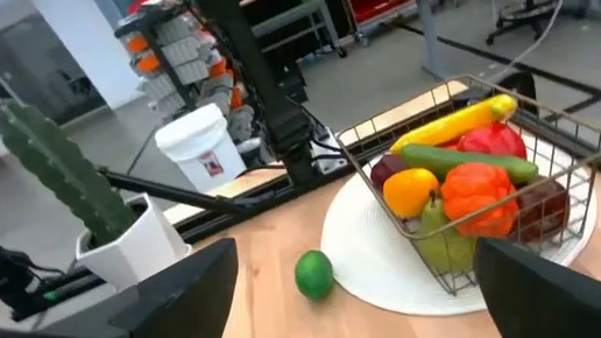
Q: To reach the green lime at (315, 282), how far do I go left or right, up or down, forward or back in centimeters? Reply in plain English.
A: Looks like 1.5 cm to the left, 22.0 cm down and 30.2 cm forward.
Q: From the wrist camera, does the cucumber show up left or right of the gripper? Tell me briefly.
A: right
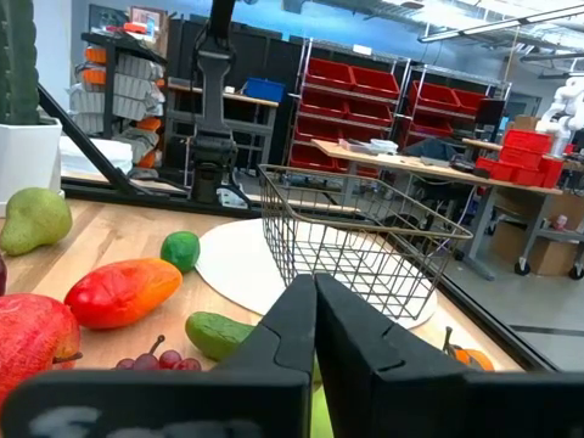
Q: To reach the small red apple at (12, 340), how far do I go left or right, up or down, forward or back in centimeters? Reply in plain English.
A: Looks like 17.5 cm to the left, 10.1 cm down and 10.8 cm forward.
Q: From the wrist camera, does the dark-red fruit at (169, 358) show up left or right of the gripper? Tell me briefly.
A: left
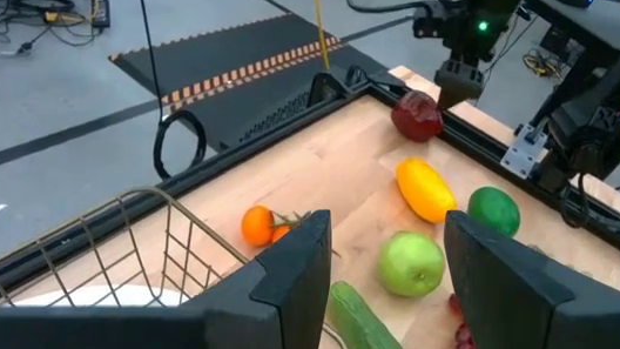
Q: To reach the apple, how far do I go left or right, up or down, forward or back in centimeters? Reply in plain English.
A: Looks like 5.4 cm to the right, 18.0 cm down and 25.2 cm forward.
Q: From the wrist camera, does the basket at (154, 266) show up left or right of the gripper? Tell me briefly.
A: left
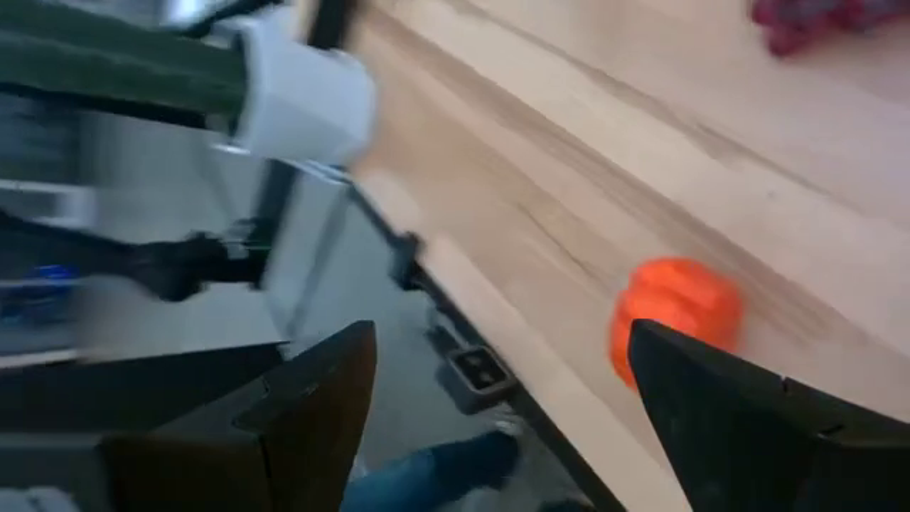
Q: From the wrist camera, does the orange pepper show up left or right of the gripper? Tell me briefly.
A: right
